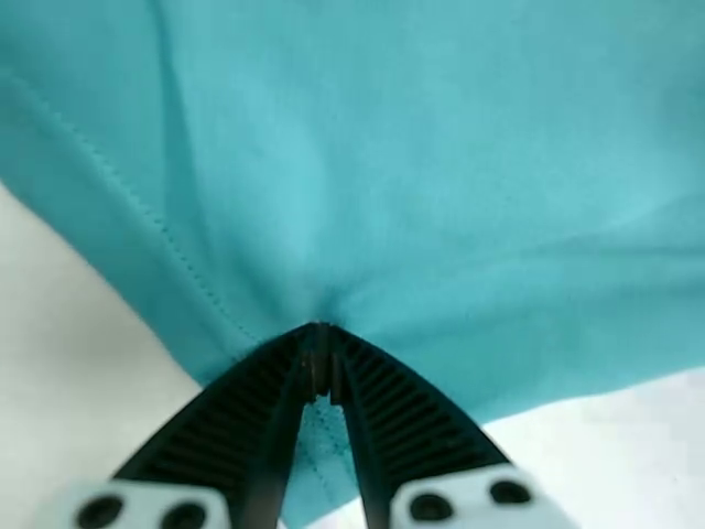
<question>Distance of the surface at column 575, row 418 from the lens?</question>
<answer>~5.8 in</answer>
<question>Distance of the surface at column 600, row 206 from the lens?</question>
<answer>~5.2 in</answer>
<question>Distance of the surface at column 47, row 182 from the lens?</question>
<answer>~4.4 in</answer>
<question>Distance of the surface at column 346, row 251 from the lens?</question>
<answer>~5.0 in</answer>
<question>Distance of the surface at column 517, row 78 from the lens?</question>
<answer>~4.7 in</answer>
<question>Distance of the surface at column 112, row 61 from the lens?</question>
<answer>~4.2 in</answer>
